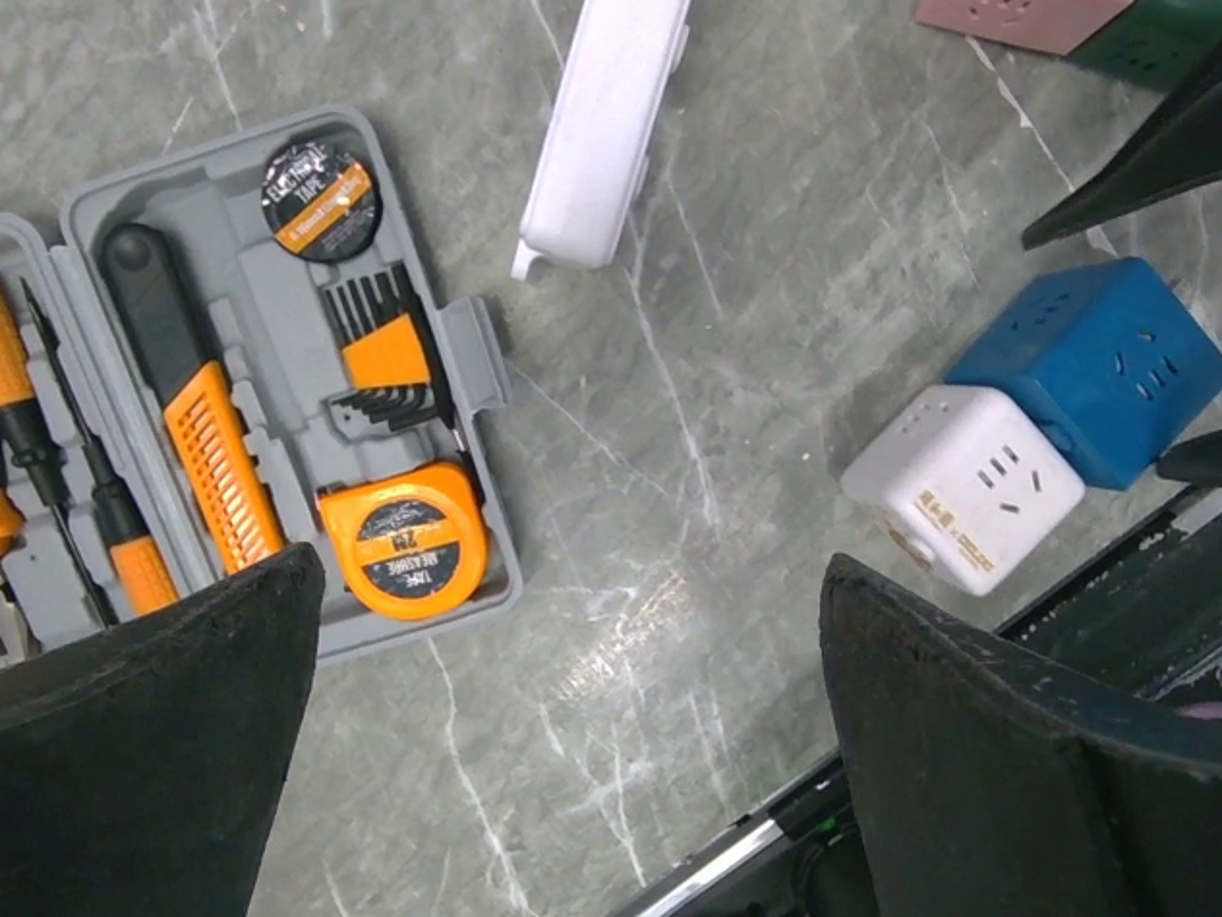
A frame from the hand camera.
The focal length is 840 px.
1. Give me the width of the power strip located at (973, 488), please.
approximately 0.069 m
